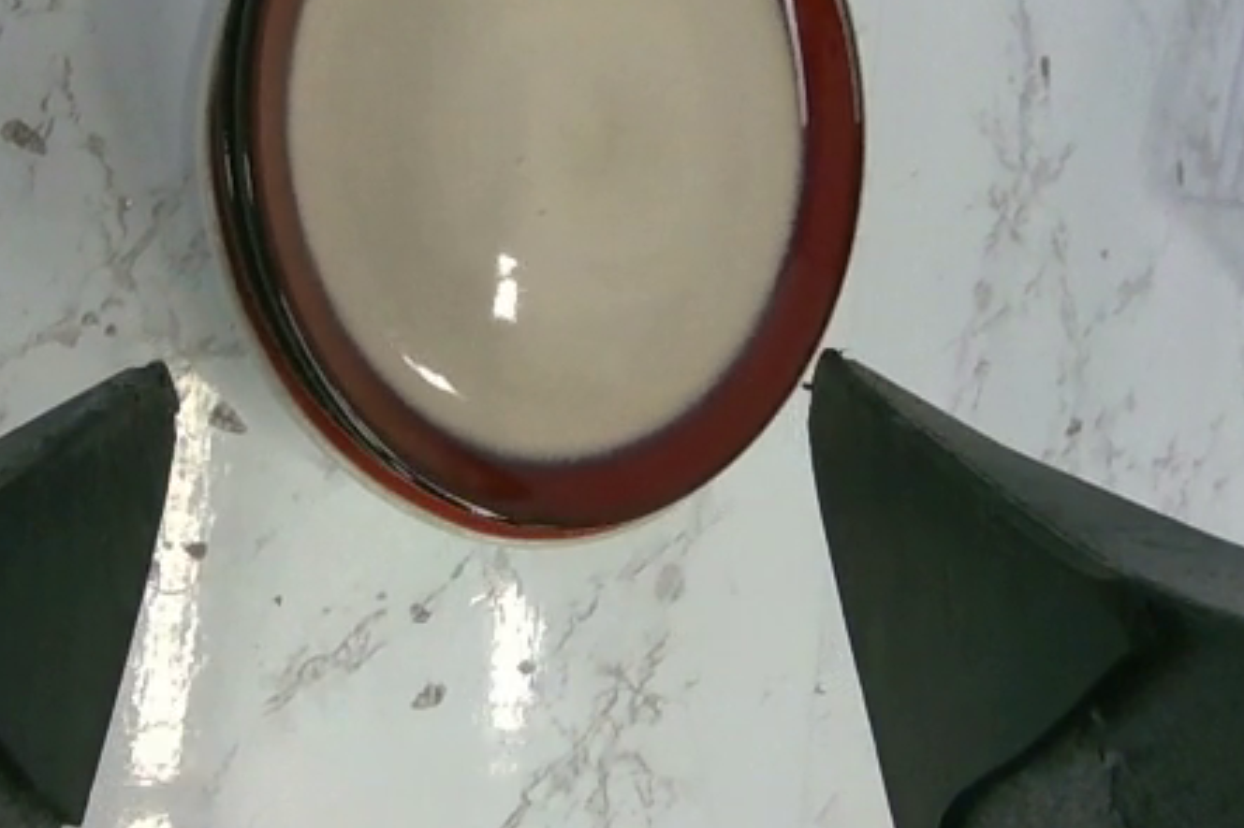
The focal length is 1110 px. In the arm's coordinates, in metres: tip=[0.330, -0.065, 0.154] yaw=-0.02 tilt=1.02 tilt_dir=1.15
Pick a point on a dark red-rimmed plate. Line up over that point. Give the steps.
Dark red-rimmed plate: pixel (504, 498)
Going straight down, the gripper lands at: (178, 338)
Offset right in the image ≈ 0.068 m
Offset up in the image ≈ -0.039 m
Image right, in the arm's axes = (cos(yaw), sin(yaw)) = (cos(-0.02), sin(-0.02)) = (1.000, -0.020)
Image up, in the arm's axes = (-sin(yaw), cos(yaw)) = (0.020, 1.000)
Move = offset right × image right + offset up × image up = 0.068 × (1.000, -0.020) + (-0.039) × (0.020, 1.000) = (0.067, -0.040) m
Goal = tip + move = (0.330, -0.065) + (0.067, -0.040) = (0.397, -0.105) m
Distance to move = √(0.067² + (-0.040)²) = 0.078 m
Already lined up (within 0.02 m)? 0.078 ≥ 0.02, so no
